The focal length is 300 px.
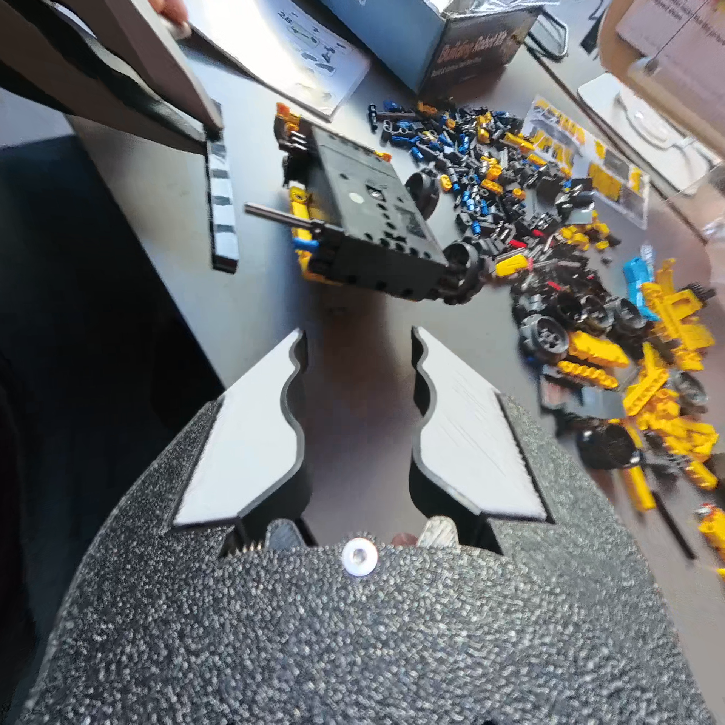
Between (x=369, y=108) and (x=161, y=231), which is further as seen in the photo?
(x=369, y=108)

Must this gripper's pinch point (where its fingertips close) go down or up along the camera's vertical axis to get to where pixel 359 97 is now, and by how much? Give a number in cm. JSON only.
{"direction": "up", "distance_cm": 23.3}

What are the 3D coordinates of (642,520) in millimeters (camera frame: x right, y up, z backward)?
(192, -108, -208)

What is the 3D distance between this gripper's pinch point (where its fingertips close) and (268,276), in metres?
0.08

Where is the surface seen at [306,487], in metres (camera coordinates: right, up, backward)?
(-0.014, -0.030, -0.074)

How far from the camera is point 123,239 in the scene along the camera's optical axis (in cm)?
28.3

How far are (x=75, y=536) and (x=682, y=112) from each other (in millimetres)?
690

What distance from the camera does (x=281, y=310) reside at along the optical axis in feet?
0.61

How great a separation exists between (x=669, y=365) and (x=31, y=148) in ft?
1.96

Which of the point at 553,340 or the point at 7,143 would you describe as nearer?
the point at 553,340

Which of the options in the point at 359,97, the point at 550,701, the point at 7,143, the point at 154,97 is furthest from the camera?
the point at 7,143

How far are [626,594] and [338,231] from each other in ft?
0.43

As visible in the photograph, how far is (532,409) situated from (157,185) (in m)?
0.29

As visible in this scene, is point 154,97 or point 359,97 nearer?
point 154,97

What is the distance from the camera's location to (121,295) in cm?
27.0

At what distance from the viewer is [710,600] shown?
201 mm

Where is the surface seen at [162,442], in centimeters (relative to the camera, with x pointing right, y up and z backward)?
(-16.6, -6.7, -25.4)

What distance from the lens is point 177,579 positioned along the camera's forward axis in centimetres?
5.2

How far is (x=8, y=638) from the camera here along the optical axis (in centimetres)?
15.7

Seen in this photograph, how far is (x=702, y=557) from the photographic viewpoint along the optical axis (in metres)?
0.21

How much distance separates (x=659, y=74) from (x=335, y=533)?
56.3 cm

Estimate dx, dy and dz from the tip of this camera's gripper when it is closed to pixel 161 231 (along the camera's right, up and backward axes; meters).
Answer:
(-0.119, 0.064, -0.028)

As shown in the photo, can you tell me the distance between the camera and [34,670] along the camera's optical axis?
6.27 inches

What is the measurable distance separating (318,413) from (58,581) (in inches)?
6.88

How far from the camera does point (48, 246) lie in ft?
0.79

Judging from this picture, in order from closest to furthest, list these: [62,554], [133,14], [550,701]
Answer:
[550,701] → [133,14] → [62,554]

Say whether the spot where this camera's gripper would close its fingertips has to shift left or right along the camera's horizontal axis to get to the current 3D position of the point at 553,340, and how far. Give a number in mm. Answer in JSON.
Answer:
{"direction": "right", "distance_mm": 149}
